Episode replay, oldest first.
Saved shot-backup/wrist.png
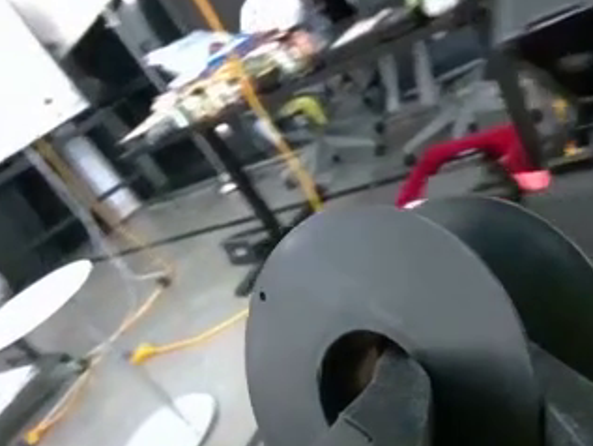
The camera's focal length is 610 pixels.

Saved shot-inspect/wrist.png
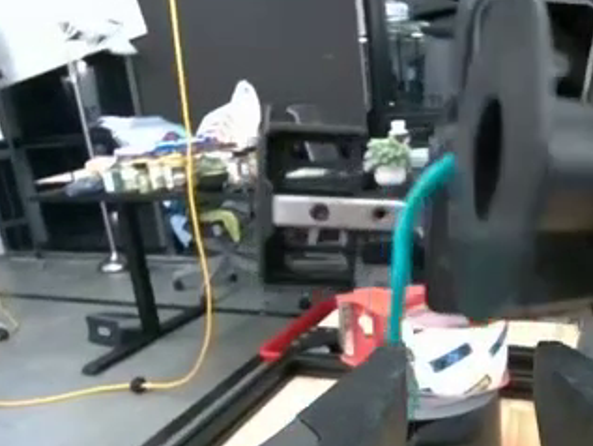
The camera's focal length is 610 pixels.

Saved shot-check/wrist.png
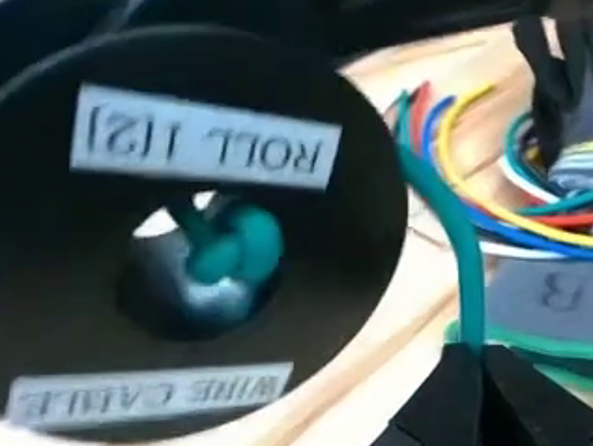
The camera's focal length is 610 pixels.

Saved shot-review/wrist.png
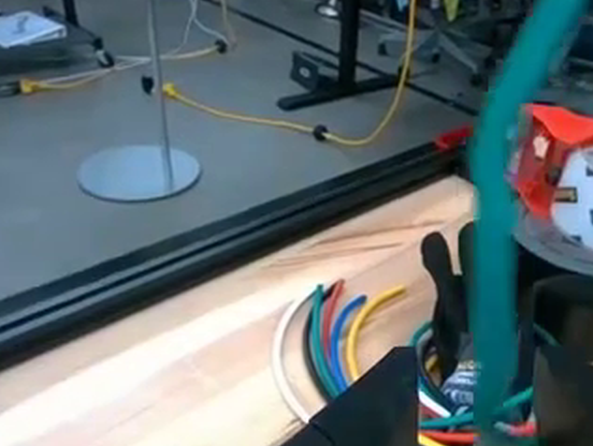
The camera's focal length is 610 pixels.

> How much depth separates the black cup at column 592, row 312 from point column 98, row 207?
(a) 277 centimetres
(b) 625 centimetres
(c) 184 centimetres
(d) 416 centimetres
c
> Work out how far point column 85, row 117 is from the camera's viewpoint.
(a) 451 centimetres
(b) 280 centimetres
b
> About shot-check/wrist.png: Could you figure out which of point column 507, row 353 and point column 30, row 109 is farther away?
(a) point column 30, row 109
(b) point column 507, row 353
b
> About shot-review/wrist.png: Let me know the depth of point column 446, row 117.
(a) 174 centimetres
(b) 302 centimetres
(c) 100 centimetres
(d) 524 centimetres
b
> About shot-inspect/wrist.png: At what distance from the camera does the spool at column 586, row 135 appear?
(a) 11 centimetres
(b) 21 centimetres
a
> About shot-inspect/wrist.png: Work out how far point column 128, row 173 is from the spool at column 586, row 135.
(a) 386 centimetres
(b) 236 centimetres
b
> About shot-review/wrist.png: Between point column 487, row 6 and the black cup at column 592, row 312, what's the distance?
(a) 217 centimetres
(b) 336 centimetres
b
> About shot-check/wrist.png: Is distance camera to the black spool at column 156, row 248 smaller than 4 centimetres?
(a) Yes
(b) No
b
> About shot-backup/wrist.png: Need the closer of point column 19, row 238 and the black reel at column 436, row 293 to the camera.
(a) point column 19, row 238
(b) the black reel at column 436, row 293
b
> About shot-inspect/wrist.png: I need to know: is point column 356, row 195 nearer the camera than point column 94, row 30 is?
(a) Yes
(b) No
a
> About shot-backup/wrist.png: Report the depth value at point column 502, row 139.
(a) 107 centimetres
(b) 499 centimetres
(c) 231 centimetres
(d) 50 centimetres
c
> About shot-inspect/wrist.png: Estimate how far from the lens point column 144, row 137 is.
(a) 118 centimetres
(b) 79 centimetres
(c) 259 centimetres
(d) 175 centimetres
c
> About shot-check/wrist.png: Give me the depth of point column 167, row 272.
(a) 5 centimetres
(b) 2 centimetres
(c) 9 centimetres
c
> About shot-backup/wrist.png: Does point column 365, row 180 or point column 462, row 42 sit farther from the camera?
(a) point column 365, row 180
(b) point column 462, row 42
a
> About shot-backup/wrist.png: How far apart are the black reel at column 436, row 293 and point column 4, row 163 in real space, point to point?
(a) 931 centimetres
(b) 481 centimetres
b
